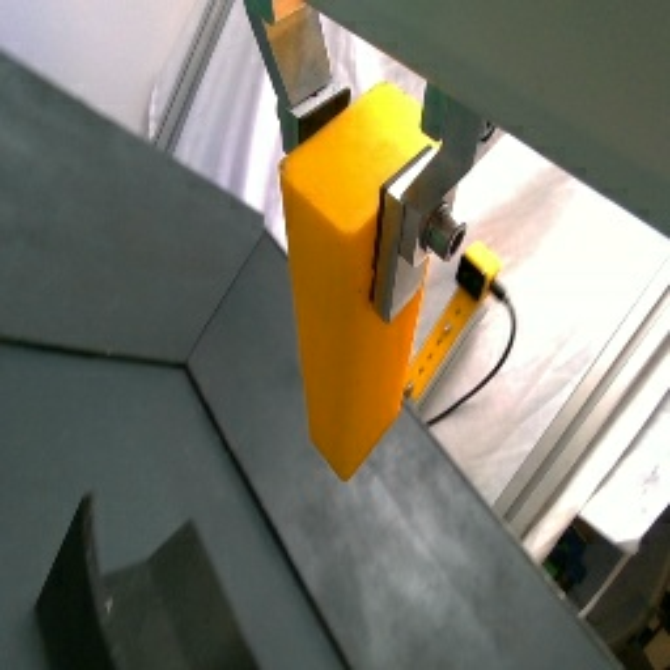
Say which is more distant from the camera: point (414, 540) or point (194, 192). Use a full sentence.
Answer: Measured from the camera, the farther of point (414, 540) and point (194, 192) is point (194, 192).
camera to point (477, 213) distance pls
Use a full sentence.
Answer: The distance from the camera to point (477, 213) is 0.595 metres.
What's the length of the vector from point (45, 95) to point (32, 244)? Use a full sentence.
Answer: A string stretched from point (45, 95) to point (32, 244) would measure 0.119 metres.
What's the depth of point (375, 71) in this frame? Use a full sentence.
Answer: From the lens, point (375, 71) is about 0.735 metres away.
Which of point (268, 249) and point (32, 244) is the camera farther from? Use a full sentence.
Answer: Seen from the camera, of point (268, 249) and point (32, 244) the further one is point (268, 249).
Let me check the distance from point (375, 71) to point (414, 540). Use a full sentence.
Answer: The distance separating point (375, 71) and point (414, 540) is roughly 0.601 metres.
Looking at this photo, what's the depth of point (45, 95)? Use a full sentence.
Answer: The camera's distance to point (45, 95) comes out to 0.416 metres.
